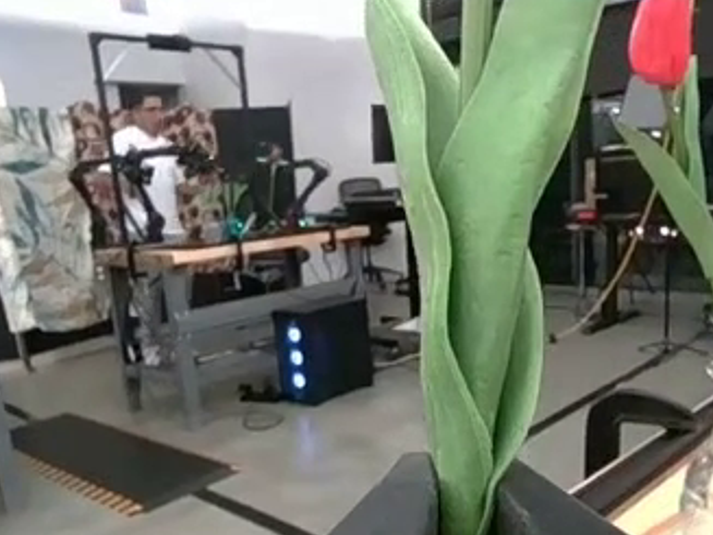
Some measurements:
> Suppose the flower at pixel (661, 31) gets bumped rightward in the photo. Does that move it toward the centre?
no
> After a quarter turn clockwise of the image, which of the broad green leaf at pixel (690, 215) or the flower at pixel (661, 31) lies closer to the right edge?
the flower
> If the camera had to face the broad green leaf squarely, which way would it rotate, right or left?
right
